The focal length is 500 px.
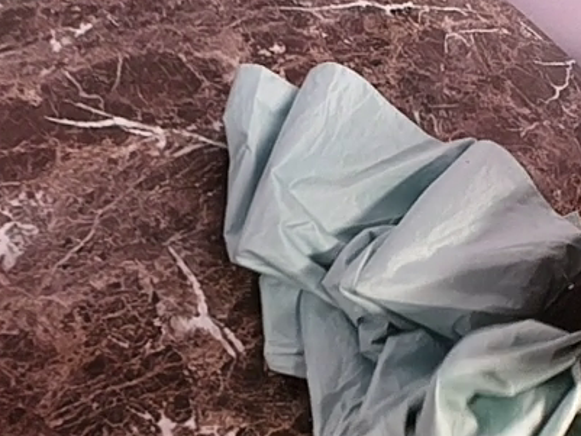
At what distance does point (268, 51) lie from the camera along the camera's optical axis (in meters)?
0.39

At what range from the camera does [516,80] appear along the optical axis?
1.631ft

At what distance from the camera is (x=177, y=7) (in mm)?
390

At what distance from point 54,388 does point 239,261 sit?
112 mm

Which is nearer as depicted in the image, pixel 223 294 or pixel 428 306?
pixel 428 306

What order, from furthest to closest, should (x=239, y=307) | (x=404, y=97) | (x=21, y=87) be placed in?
(x=404, y=97), (x=21, y=87), (x=239, y=307)

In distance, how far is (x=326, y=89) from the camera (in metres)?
0.26

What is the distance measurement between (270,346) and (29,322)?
0.408ft

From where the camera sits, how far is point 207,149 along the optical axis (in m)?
0.31

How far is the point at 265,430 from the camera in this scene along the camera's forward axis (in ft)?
0.75

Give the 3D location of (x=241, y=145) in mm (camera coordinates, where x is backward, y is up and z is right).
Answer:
(-275, 40, -28)

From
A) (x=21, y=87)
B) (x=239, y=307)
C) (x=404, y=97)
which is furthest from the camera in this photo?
(x=404, y=97)

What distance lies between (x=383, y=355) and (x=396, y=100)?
0.25m

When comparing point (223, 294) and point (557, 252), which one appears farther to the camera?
point (223, 294)

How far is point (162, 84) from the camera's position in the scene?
33.5 centimetres

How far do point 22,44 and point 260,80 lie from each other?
0.19 metres

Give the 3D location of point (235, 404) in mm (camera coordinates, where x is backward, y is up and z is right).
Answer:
(-231, -91, -27)

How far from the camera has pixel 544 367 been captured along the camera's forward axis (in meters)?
0.17

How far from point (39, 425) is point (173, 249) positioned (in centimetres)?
11.8

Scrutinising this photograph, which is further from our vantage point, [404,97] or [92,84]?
[404,97]

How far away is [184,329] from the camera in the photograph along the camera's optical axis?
0.24 metres

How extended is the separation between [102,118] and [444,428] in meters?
0.27

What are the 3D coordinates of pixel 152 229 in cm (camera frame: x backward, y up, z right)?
(-27.2, -0.6, -7.7)
